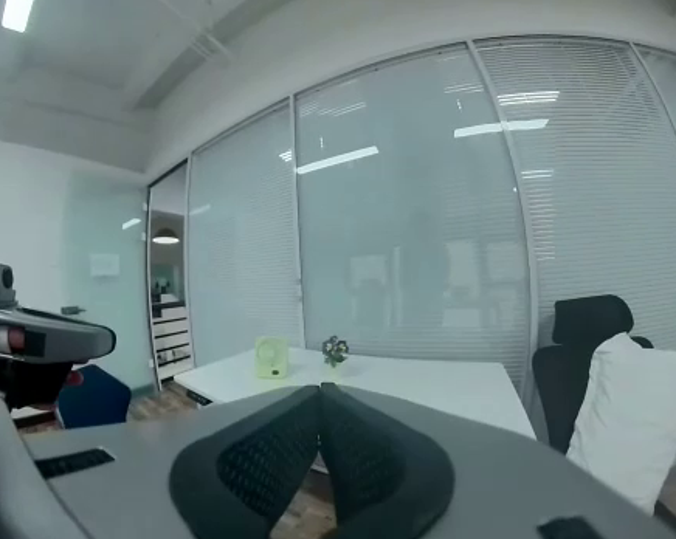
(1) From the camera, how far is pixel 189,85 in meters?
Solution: Pixel 189,85 is at a depth of 1.8 m.
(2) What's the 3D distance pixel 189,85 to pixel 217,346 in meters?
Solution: The actual distance between pixel 189,85 and pixel 217,346 is close to 2.6 m.
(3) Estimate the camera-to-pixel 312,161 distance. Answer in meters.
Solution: Looking through the camera, pixel 312,161 is about 1.2 m away.
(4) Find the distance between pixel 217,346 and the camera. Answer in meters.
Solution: Seen from the camera, pixel 217,346 lies at a depth of 1.5 m.
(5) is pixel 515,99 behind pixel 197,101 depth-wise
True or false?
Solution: False.
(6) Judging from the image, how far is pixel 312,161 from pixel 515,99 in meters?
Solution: The segment joining pixel 312,161 and pixel 515,99 has a length of 1.1 m.
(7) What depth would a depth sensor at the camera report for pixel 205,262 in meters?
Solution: The z-distance from the camera to pixel 205,262 is 1.6 m.
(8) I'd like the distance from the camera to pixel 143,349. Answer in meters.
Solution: In this image, the depth of pixel 143,349 is roughly 1.9 m.
